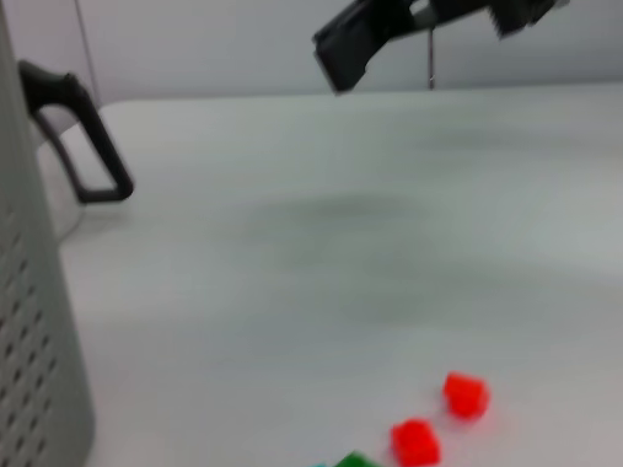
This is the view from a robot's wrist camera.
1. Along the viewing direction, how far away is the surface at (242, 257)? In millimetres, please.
That's 463 millimetres.
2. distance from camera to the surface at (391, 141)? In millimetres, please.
It's 632 millimetres away.
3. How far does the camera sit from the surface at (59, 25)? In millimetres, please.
Approximately 804 millimetres.
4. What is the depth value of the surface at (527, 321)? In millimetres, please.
Looks like 374 millimetres.
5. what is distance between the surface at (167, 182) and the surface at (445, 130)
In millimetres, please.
Straight line: 240 millimetres.
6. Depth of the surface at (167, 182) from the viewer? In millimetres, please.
Somewhere near 590 millimetres.
